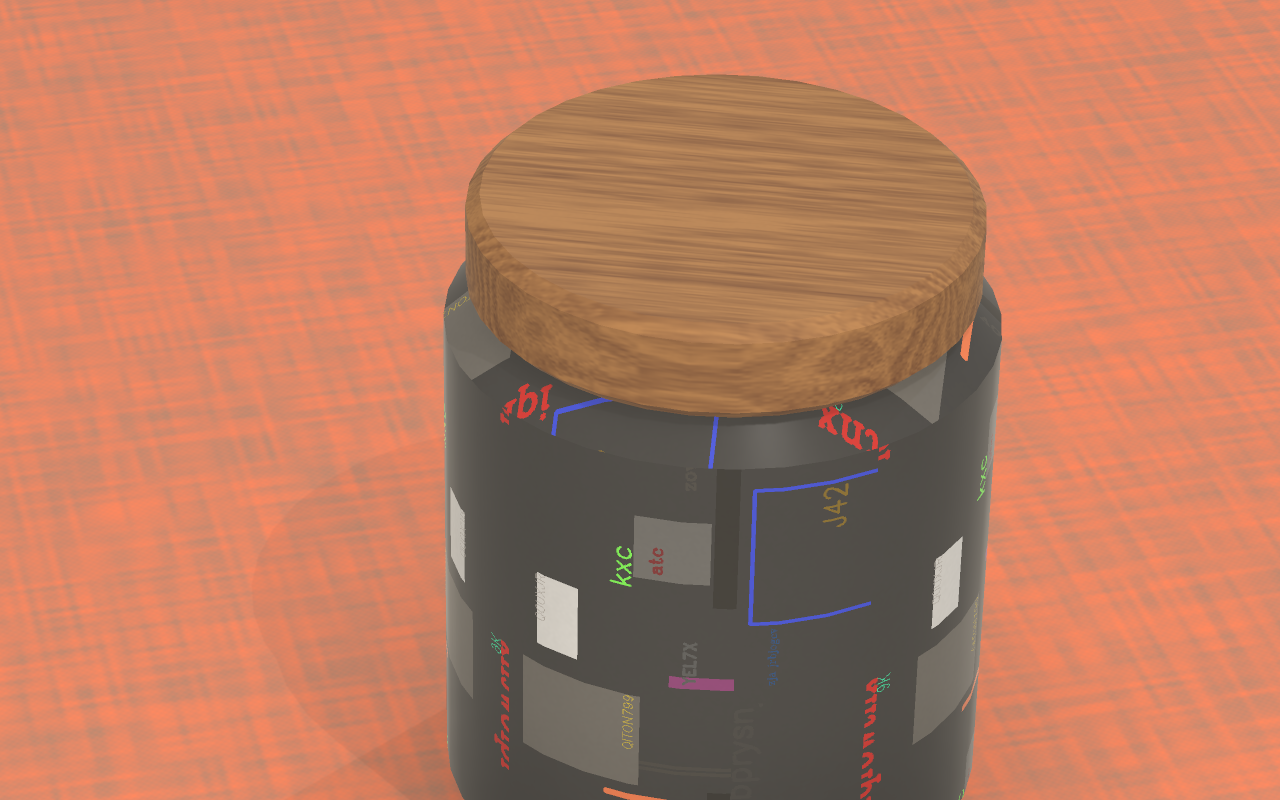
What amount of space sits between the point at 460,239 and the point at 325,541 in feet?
0.324

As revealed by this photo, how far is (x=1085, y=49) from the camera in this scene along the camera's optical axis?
34.94 inches

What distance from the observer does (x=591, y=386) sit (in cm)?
61.5

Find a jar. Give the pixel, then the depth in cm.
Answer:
(718, 451), 61.3 cm

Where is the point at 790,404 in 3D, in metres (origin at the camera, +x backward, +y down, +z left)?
(-0.612, 0.001, -0.020)

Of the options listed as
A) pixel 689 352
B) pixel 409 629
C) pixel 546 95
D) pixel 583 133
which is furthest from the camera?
pixel 546 95

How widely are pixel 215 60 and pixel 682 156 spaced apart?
0.252 meters

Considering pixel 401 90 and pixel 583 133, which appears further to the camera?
pixel 401 90

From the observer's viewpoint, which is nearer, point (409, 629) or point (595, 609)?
point (595, 609)

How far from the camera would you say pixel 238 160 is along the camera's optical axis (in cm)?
84.5

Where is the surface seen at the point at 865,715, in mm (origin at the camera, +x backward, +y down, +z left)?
(-643, 45, -32)

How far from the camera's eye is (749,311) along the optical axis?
60.9 centimetres

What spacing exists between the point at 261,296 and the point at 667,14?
0.131 metres

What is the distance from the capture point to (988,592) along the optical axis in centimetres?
73.2

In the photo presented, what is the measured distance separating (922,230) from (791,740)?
0.075 metres

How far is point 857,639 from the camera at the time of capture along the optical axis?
0.634 meters

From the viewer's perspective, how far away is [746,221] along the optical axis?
0.629 m

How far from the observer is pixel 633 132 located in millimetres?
649
